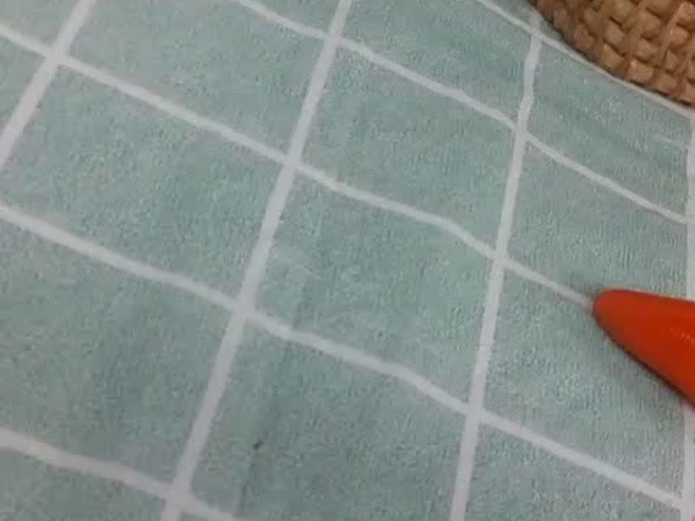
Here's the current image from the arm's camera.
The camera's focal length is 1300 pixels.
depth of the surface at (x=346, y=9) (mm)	292
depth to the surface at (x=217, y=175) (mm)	246
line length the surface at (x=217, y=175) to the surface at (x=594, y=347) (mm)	84
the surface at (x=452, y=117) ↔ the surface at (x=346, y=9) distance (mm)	35
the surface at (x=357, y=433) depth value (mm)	226
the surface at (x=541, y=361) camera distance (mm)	255
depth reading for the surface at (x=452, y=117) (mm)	287
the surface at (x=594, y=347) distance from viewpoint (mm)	263
